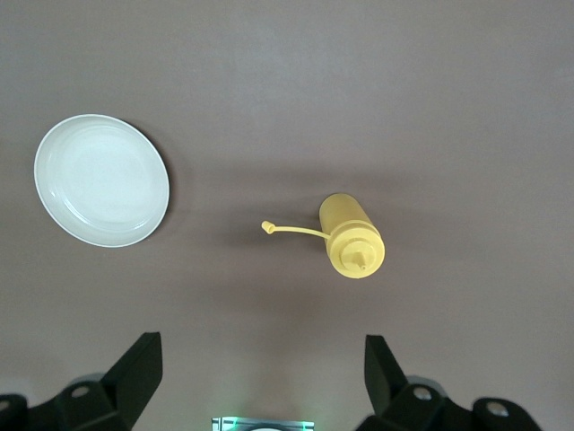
Q: Give the two-axis move, ignoring depth, that centers the gripper on the yellow bottle. Use a full sentence.
A: Lining up the fingers on the yellow bottle means moving them 82 millimeters right and 8 millimeters up.
Q: Estimate how much forward motion is left before the fingertips draw level with the yellow bottle. Use a full sentence.
A: The approach-axis offset between the TCP and the yellow bottle is 212 millimeters.
